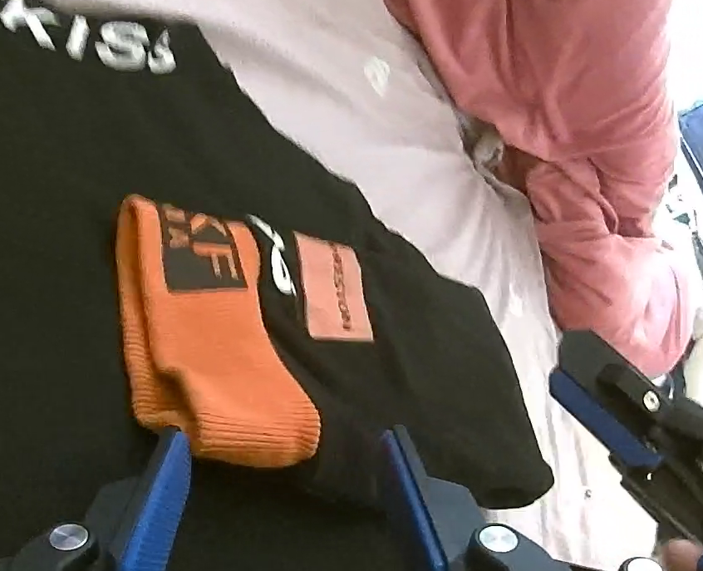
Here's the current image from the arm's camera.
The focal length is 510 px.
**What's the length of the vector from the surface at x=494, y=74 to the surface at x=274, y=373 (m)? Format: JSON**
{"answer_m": 0.485}

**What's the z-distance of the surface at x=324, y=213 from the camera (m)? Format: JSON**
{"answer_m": 0.248}

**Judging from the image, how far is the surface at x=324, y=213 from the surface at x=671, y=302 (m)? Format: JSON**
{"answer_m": 0.724}

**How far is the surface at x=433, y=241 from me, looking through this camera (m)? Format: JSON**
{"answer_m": 0.366}

